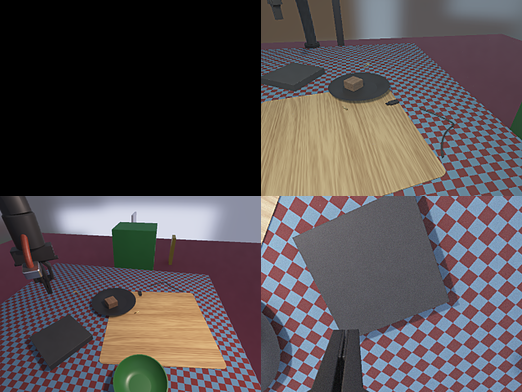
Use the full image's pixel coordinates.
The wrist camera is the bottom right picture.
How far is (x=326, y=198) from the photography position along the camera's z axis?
0.30 m

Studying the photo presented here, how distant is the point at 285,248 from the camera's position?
31.0 cm

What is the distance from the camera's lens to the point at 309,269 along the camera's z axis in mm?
297

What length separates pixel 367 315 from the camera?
331mm

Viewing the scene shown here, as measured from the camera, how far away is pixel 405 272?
31.7cm

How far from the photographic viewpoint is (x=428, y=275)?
1.062 ft

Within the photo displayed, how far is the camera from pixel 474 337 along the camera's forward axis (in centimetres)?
40.0

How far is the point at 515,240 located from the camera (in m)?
0.35

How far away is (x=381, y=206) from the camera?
0.934 ft
